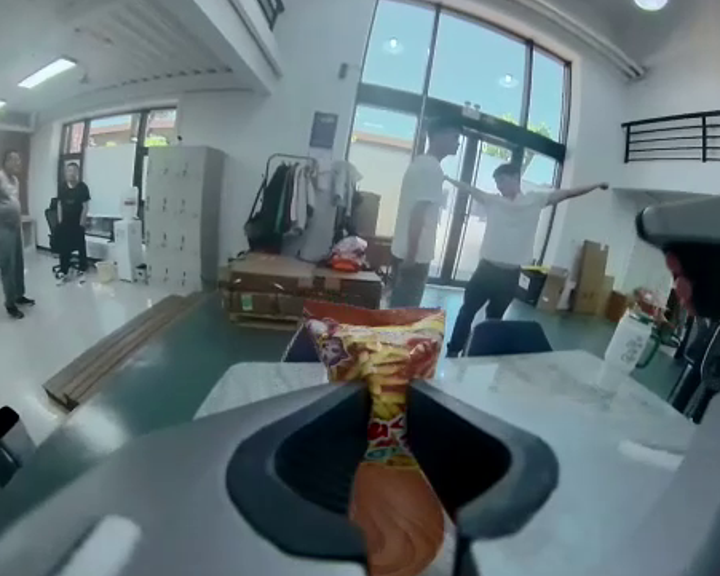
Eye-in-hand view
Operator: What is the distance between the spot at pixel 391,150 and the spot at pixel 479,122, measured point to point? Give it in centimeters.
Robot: Estimated: 133.6 centimeters.
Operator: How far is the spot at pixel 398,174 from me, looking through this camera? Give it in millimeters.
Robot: It's 2942 millimeters away.
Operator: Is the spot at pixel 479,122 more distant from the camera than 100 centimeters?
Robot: yes
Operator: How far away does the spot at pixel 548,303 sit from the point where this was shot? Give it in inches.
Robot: Close to 116.9 inches.
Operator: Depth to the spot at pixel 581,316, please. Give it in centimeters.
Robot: The camera is 297.3 centimeters from the spot at pixel 581,316.
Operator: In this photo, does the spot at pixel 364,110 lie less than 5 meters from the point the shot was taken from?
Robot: yes
